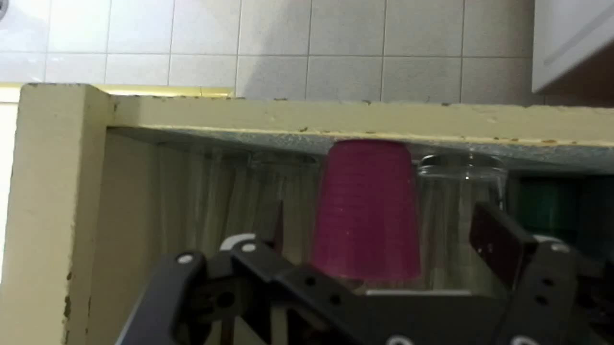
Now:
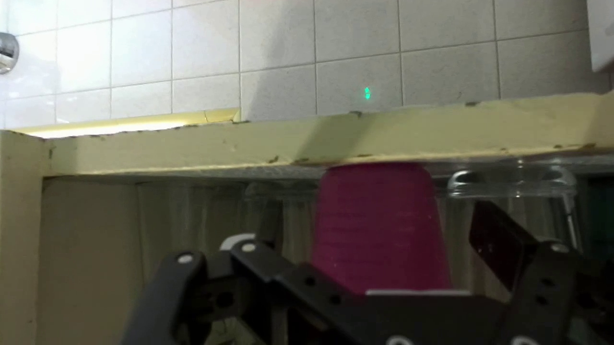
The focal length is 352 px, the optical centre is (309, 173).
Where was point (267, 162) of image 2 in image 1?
[299, 130]
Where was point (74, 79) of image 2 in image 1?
[68, 40]
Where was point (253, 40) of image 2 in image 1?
[252, 27]
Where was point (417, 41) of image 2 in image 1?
[398, 49]
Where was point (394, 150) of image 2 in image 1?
[391, 130]
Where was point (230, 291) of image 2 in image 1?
on the gripper
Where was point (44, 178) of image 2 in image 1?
[107, 127]
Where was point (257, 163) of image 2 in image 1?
[291, 131]
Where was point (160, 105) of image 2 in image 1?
[157, 76]
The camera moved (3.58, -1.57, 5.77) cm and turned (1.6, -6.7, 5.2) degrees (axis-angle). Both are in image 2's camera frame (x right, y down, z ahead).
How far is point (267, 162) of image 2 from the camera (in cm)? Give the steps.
Same point in image 1: (299, 130)
Lens distortion: small
Without the rotation = (299, 130) rotated by (-1.6, 6.7, -5.2) degrees = (337, 139)
Parallax in x = 337 - 267 = 70 px
Pixels from centre = 337 - 309 = 28 px
Depth = (focal length · move right - pixels from centre · move ahead) / parallax = (352 · 3.58 - 28 · 5.77) / 70 = (1260.16 - 161.56) / 70 = 1098.6 / 70 = 15.7 cm
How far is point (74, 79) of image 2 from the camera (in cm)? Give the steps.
Same point in image 1: (68, 40)
Lens distortion: small
Without the rotation = (68, 40) rotated by (-1.6, 6.7, -5.2) degrees = (116, 79)
Parallax in x = 116 - 74 = 42 px
Pixels from centre = 116 - 309 = -193 px
Depth = (focal length · move right - pixels from centre · move ahead) / parallax = (352 · 3.58 - (-193) · 5.77) / 42 = (1260.16 - (-1113.61)) / 42 = 2373.77 / 42 = 56.5 cm
